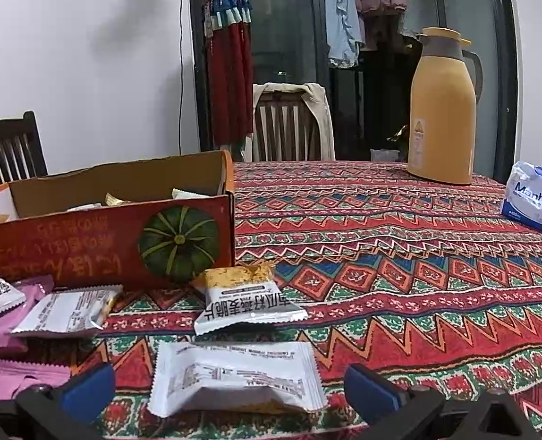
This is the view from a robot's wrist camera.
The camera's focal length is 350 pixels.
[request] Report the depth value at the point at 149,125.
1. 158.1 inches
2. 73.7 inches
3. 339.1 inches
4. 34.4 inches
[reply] 2
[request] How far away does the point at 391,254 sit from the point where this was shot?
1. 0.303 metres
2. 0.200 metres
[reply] 1
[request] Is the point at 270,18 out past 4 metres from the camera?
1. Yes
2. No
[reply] 2
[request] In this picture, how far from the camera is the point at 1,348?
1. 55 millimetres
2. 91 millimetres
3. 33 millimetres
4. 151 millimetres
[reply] 4
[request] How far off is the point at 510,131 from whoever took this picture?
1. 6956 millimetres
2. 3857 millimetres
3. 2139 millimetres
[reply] 3
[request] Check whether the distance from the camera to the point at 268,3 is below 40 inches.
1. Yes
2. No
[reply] 2
